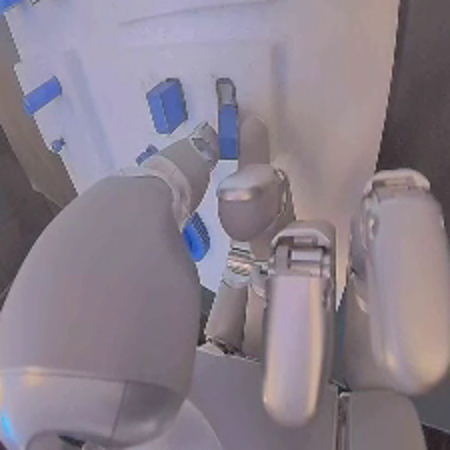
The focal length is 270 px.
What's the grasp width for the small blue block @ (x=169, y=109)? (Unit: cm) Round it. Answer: about 2 centimeters
